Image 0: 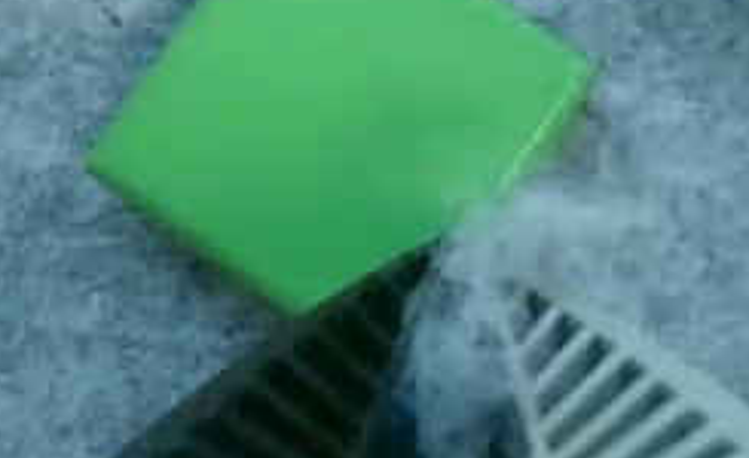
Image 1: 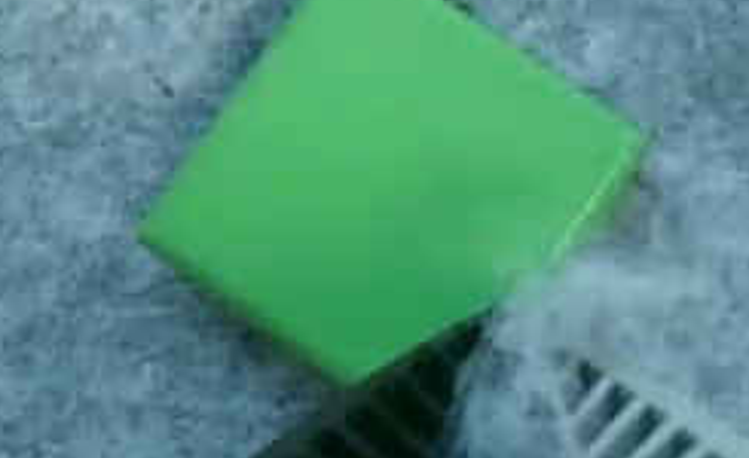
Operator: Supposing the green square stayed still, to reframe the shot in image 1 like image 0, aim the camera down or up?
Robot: Down
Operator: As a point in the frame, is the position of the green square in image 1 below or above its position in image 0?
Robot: Below
